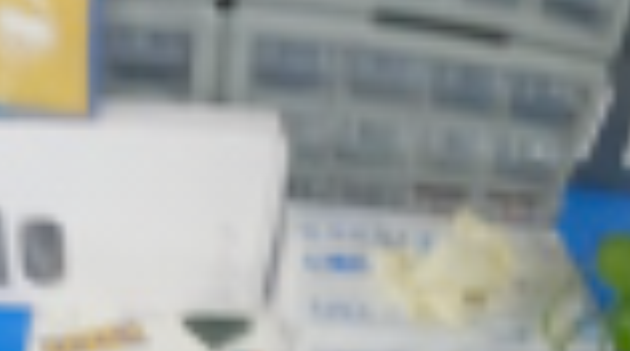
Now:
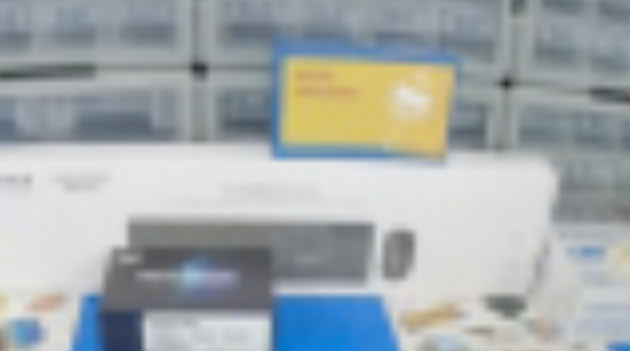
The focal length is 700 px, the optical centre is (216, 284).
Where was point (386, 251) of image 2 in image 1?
[24, 246]
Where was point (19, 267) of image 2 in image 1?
out of view
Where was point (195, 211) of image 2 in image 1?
out of view
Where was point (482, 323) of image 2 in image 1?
out of view
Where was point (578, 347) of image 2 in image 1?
out of view
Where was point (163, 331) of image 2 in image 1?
out of view
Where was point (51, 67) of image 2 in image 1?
out of view
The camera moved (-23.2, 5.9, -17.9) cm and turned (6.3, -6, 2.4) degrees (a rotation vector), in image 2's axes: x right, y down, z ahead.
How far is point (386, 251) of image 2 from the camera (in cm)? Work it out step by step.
Match in image 1: (24, 246)
Lens distortion: small
With the camera's turn undone = (24, 246) rotated by (-6.3, 6, -2.4) degrees = (101, 329)
Disparity in x = 101 − 386 = -285 px
Pixels from centre = 101 − 216 = -115 px
Depth = (focal length × move right − pixels from centre × move ahead) ÷ disparity = (700 × (-23.2) − (-115) × (-17.9)) ÷ (-285) = (-16240 − 2058.5) ÷ (-285) = -18298.5 ÷ (-285) = 64.2 cm
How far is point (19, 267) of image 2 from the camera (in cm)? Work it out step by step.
Match in image 1: out of view, so can't triangulate
Depth by eye ≈ 65.1 cm
